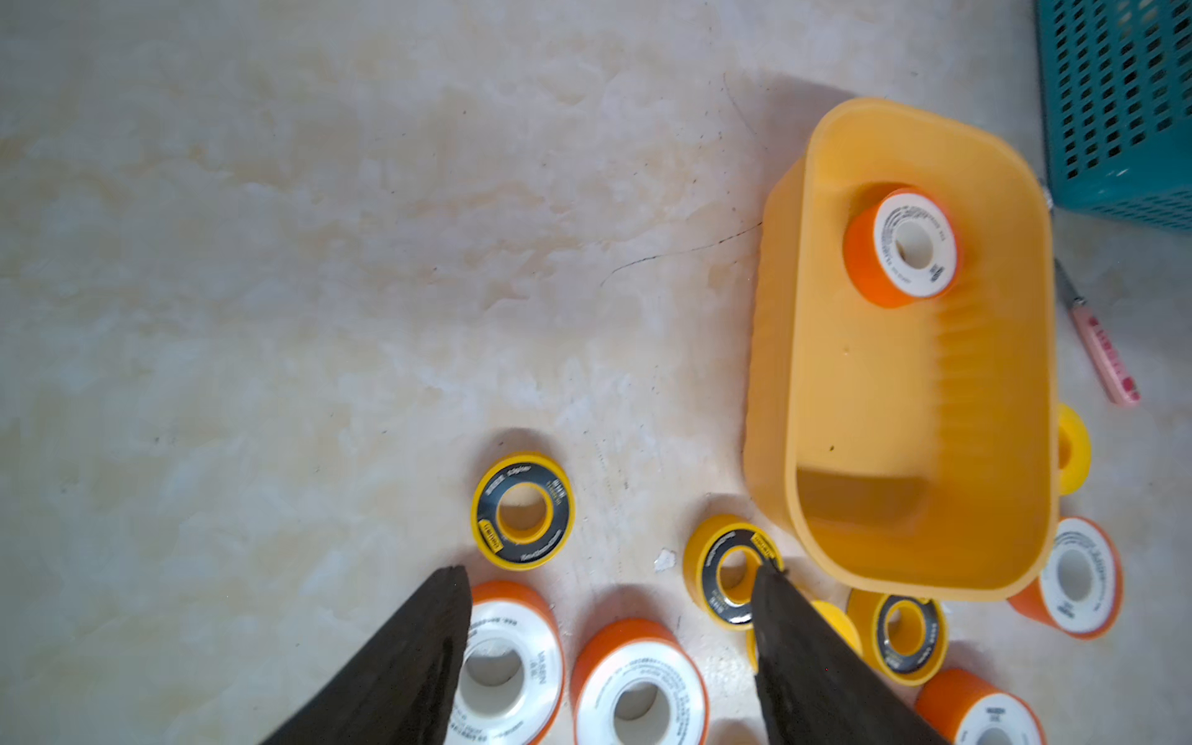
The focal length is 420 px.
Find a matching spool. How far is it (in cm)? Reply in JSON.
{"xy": [900, 239], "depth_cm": 27.4}
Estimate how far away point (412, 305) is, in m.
0.23
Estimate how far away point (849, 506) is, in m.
0.26
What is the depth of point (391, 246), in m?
0.23
